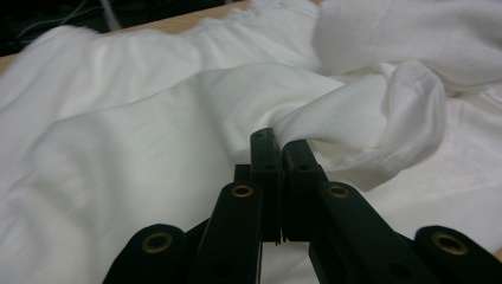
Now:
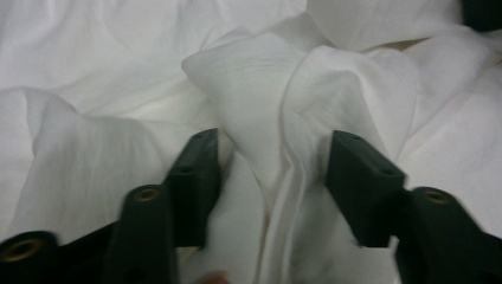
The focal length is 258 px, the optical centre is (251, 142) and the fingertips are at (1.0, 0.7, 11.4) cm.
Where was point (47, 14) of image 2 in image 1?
[95, 83]
